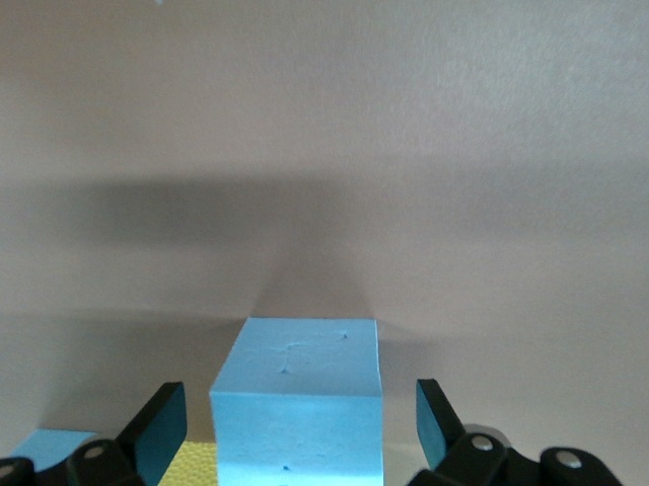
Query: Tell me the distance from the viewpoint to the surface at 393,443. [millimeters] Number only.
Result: 203
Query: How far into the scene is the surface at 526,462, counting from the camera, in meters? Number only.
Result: 0.103
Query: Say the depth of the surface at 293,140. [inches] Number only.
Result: 6.6
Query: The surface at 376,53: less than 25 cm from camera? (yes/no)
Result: yes
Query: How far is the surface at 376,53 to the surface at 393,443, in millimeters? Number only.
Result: 187
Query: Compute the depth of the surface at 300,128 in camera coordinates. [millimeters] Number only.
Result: 165
